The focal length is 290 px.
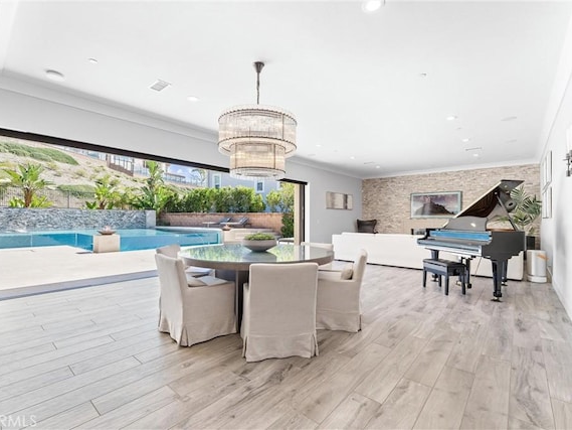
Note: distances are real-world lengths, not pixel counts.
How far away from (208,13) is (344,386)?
2.95 meters

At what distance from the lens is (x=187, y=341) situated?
2.46 meters

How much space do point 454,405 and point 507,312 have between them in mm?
2383

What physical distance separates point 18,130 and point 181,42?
256cm

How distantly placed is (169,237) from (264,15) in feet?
31.6

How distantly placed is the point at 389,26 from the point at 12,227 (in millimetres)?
12883

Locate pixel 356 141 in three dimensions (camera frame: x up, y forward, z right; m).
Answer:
(1.56, 6.20, 1.49)

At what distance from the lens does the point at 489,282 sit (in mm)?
5037

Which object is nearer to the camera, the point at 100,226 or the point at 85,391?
the point at 85,391

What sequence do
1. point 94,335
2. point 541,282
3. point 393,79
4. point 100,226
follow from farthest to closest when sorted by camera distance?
point 100,226, point 541,282, point 393,79, point 94,335

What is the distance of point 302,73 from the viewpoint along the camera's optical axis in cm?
328

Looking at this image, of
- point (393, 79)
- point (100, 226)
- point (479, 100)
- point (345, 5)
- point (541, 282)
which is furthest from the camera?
point (100, 226)

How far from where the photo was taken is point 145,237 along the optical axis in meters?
9.96

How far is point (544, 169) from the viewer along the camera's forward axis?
6.11m

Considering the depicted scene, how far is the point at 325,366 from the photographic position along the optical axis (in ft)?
7.14

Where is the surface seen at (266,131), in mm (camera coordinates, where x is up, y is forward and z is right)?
(858, 2984, -199)

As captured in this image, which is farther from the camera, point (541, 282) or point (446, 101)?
point (541, 282)

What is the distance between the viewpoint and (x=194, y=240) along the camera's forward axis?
10.9m

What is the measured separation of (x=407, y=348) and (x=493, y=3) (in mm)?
2804

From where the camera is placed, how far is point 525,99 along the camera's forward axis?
4.01 metres

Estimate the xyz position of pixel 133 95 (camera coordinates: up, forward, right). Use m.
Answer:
(1.61, 3.90, -2.06)

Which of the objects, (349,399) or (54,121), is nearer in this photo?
(349,399)

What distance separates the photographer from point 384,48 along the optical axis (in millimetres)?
2802
